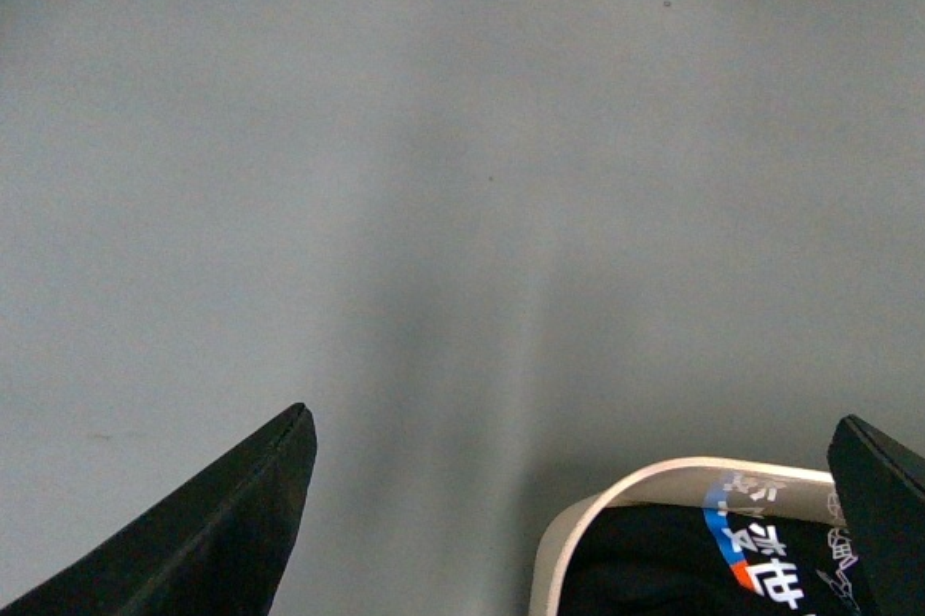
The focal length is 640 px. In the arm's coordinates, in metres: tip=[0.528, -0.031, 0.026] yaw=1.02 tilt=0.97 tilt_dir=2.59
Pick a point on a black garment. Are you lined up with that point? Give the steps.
Black garment: at (656, 610)
Spot straight below the gripper: (510, 566)
Offset right in the image ≈ 0.076 m
Offset up in the image ≈ -0.025 m
Image right, in the arm's axes = (cos(yaw), sin(yaw)) = (cos(1.02), sin(1.02)) = (0.523, 0.852)
Image up, in the arm's axes = (-sin(yaw), cos(yaw)) = (-0.852, 0.523)
Move = offset right × image right + offset up × image up = 0.076 × (0.523, 0.852) + (-0.025) × (-0.852, 0.523) = (0.061, 0.052) m
Goal = tip + move = (0.528, -0.031) + (0.061, 0.052) = (0.589, 0.021) m
Length of the move = √(0.061² + 0.052²) = 0.080 m
Lined up (within 0.02 m)? 0.080 ≥ 0.02, so no
